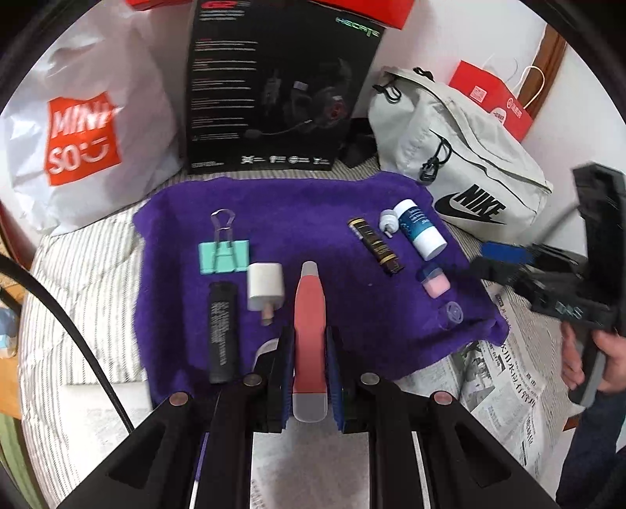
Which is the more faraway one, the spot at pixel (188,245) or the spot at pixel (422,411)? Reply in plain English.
The spot at pixel (188,245) sits farther back.

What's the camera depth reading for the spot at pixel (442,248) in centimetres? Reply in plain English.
Looks like 25.4 centimeters.

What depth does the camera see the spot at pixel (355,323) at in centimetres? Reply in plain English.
Somewhere near 20.4 centimeters.

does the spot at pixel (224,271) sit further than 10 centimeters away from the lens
yes

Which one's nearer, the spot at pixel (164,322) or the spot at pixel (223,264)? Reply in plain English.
I'd say the spot at pixel (164,322).

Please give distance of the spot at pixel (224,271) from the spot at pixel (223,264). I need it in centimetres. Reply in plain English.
Approximately 0.7 centimeters.

